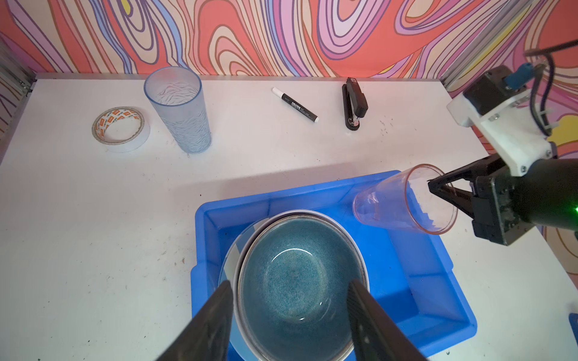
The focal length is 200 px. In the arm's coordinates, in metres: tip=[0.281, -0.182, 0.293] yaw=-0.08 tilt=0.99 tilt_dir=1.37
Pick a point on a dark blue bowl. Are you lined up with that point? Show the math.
Dark blue bowl: pixel (299, 263)
Going straight down, the gripper lands at: (261, 296)
Offset right in the image ~ 0.050 m
Offset up in the image ~ 0.036 m
Image right, in the arm's axes = (cos(yaw), sin(yaw)) = (cos(-0.08), sin(-0.08)) = (0.997, -0.080)
Image up, in the arm's axes = (-sin(yaw), cos(yaw)) = (0.080, 0.997)
Move = offset right * image right + offset up * image up = 0.050 * (0.997, -0.080) + 0.036 * (0.080, 0.997) = (0.053, 0.032) m
New position = tip + move = (0.281, -0.182) + (0.053, 0.032) = (0.334, -0.150) m
Distance to move = sqrt(0.053**2 + 0.032**2) = 0.062 m
Lined up (within 0.02 m)? 0.062 >= 0.02, so no
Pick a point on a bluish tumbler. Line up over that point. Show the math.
Bluish tumbler: pixel (173, 87)
Going straight down, the gripper lands at: (261, 296)
Offset right in the image ~ -0.175 m
Offset up in the image ~ 0.301 m
Image right, in the arm's axes = (cos(yaw), sin(yaw)) = (cos(-0.08), sin(-0.08)) = (0.997, -0.080)
Image up, in the arm's axes = (-sin(yaw), cos(yaw)) = (0.080, 0.997)
Move = offset right * image right + offset up * image up = -0.175 * (0.997, -0.080) + 0.301 * (0.080, 0.997) = (-0.150, 0.314) m
New position = tip + move = (0.281, -0.182) + (-0.150, 0.314) = (0.131, 0.132) m
Distance to move = sqrt((-0.150)**2 + 0.314**2) = 0.348 m
Already lined up (within 0.02 m)? 0.348 >= 0.02, so no
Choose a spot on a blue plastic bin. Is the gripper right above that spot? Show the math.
Blue plastic bin: pixel (414, 287)
Going straight down, the gripper lands at: (261, 296)
Offset right in the image ~ 0.283 m
Offset up in the image ~ 0.013 m
Image right, in the arm's axes = (cos(yaw), sin(yaw)) = (cos(-0.08), sin(-0.08)) = (0.997, -0.080)
Image up, in the arm's axes = (-sin(yaw), cos(yaw)) = (0.080, 0.997)
Move = offset right * image right + offset up * image up = 0.283 * (0.997, -0.080) + 0.013 * (0.080, 0.997) = (0.283, -0.010) m
New position = tip + move = (0.281, -0.182) + (0.283, -0.010) = (0.564, -0.192) m
Distance to move = sqrt(0.283**2 + (-0.010)**2) = 0.283 m
Lined up (within 0.02 m)? 0.283 >= 0.02, so no
